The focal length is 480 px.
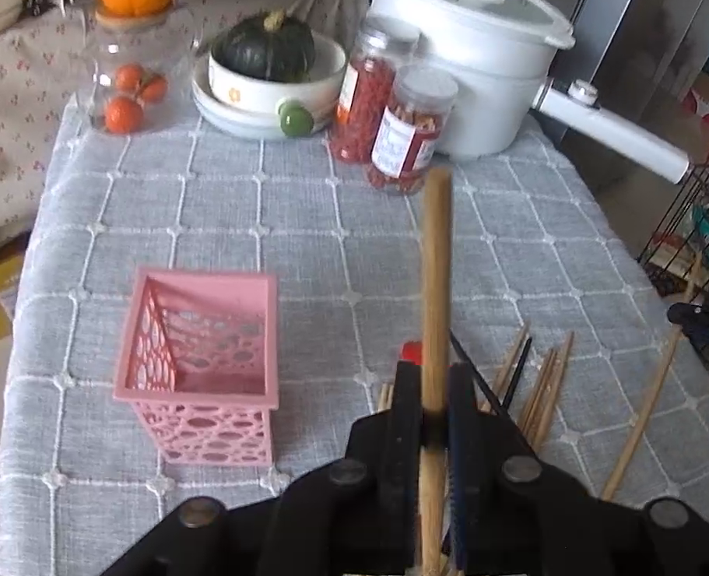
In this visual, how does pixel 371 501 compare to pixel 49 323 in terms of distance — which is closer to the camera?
pixel 371 501

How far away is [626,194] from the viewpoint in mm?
1130

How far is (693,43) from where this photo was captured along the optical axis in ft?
2.639

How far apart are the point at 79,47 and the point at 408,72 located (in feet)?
1.359

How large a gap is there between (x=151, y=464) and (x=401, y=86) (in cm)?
34.8

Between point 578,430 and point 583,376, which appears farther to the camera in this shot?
point 583,376

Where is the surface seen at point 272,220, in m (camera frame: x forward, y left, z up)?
(0.410, 0.073, 0.057)

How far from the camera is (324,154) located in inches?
19.10

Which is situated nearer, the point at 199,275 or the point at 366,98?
the point at 199,275

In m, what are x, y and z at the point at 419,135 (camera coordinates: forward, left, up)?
(0.408, -0.056, 0.135)

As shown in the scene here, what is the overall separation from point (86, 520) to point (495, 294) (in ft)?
1.187

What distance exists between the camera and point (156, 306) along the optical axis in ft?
0.823

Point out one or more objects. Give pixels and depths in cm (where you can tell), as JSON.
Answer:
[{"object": "grey quilted tablecloth", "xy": [267, 234], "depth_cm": 39.9}, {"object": "pink perforated holder", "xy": [199, 363], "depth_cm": 30.0}, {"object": "wooden chopstick", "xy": [436, 265]}, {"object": "green squash", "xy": [271, 72], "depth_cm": 43.5}, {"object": "white pot", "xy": [469, 56], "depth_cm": 41.0}]

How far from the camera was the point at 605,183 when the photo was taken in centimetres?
109.4

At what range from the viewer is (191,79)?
0.459 m

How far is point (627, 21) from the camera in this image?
526 millimetres

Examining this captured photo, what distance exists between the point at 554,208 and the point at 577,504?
0.492 metres

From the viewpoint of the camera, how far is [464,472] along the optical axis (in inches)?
2.99
